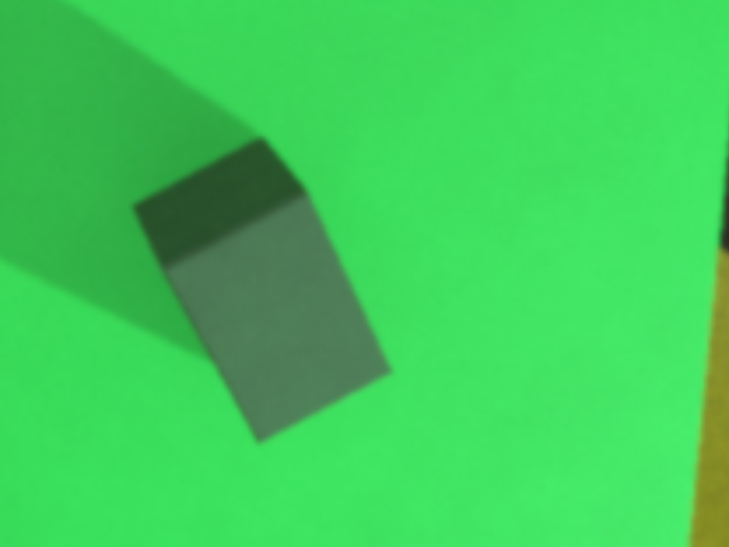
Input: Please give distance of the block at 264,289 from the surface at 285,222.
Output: 0.8 in
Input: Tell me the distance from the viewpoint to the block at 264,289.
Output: 14.2 in
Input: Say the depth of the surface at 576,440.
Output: 18.9 in
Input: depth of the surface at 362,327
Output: 14.8 in
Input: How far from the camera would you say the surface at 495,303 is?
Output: 17.6 in
